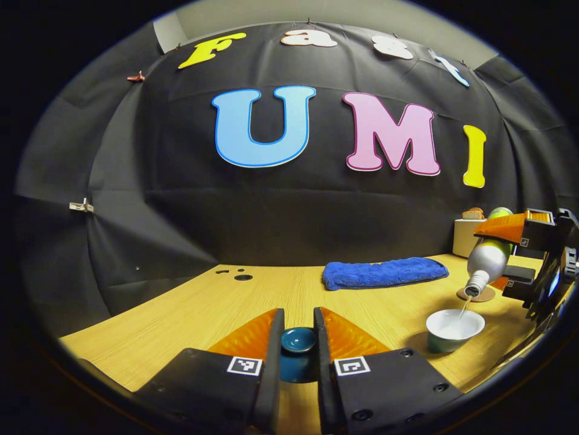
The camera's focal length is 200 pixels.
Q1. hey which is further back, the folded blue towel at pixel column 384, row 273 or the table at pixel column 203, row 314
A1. The folded blue towel

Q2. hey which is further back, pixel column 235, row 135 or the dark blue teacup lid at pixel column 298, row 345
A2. Pixel column 235, row 135

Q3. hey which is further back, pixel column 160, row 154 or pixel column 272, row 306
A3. Pixel column 160, row 154

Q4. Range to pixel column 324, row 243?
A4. Roughly 23.6 in

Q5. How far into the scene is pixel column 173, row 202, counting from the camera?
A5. Roughly 22.0 in

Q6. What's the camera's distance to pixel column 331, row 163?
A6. Roughly 21.5 in

